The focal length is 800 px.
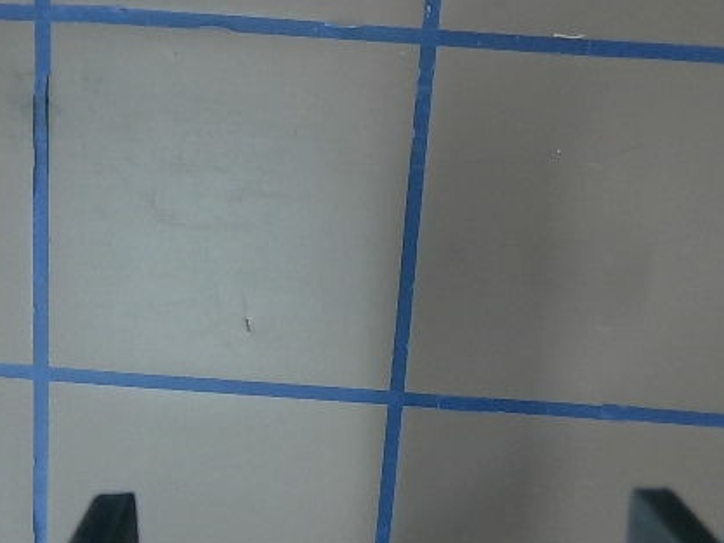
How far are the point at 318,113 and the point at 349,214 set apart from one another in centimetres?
6.8

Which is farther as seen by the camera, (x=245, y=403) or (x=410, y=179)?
(x=245, y=403)

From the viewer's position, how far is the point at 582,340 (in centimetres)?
54.8

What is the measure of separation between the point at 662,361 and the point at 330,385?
222 millimetres

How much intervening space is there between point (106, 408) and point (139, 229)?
128mm

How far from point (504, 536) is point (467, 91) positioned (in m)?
0.311

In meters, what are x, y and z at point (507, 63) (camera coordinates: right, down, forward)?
(0.091, -0.130, 0.500)

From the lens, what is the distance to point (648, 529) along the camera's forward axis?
143 millimetres

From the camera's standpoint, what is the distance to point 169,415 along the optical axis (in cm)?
55.3

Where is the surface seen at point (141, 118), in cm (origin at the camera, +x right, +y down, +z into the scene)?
(-14.1, -9.8, 50.2)

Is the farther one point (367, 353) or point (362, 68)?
point (367, 353)

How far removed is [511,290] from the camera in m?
0.538

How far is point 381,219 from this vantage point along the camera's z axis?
52.3 centimetres

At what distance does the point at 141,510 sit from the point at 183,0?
1.148ft

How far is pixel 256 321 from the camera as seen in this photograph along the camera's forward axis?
538mm

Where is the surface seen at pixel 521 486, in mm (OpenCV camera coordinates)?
(110, 148, 573)

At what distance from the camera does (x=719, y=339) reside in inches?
21.64

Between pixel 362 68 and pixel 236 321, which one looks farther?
pixel 236 321

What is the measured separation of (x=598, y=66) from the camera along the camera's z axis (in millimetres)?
503

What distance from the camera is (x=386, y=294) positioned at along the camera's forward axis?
21.09 inches

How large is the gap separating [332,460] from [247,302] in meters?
0.126
